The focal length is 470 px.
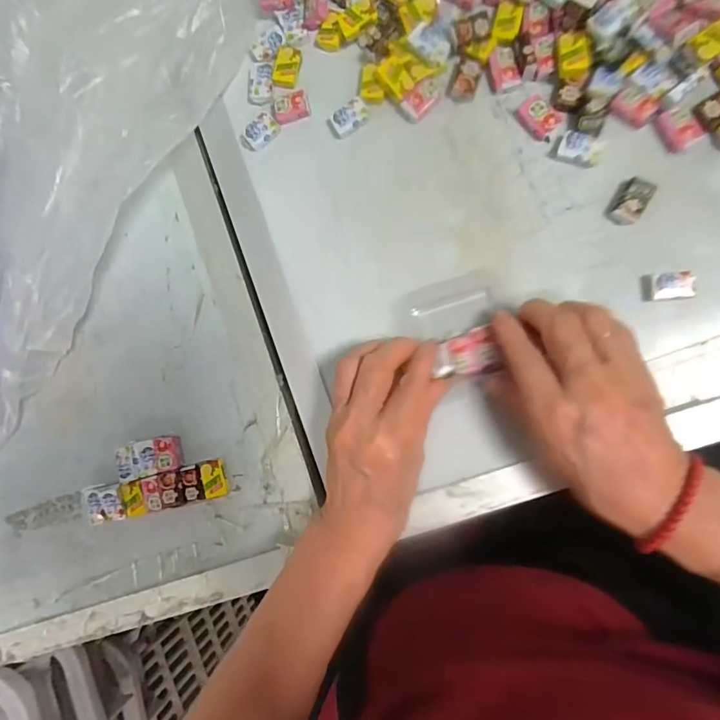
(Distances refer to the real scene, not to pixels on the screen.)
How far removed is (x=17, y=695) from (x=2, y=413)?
11.27 inches

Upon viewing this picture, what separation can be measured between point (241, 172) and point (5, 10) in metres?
0.21

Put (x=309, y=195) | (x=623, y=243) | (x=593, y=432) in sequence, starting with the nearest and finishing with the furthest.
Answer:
(x=593, y=432) < (x=623, y=243) < (x=309, y=195)

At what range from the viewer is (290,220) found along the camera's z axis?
0.34 m

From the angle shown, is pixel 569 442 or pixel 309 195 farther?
pixel 309 195

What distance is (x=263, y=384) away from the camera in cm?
34.8

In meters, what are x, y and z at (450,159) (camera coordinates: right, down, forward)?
(0.062, -0.138, 0.326)

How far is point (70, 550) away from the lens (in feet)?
1.22

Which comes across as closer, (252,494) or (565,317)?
(565,317)

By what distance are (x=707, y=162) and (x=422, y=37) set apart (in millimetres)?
201

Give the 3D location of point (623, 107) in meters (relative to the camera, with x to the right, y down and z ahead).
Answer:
(0.169, -0.162, 0.304)

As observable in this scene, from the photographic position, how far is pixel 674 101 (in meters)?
0.29

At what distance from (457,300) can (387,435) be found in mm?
110

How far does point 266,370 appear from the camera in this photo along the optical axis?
34.8 centimetres

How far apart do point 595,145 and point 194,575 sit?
409 mm

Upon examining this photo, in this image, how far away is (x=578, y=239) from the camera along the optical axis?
31.2cm

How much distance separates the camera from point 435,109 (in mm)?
329

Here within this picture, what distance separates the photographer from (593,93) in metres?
0.30

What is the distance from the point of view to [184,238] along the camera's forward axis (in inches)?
14.38

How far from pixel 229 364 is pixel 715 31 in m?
0.38

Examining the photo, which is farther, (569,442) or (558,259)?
(558,259)

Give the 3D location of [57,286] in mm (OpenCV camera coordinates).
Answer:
(-214, -52, 335)

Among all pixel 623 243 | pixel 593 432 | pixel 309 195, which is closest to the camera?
pixel 593 432
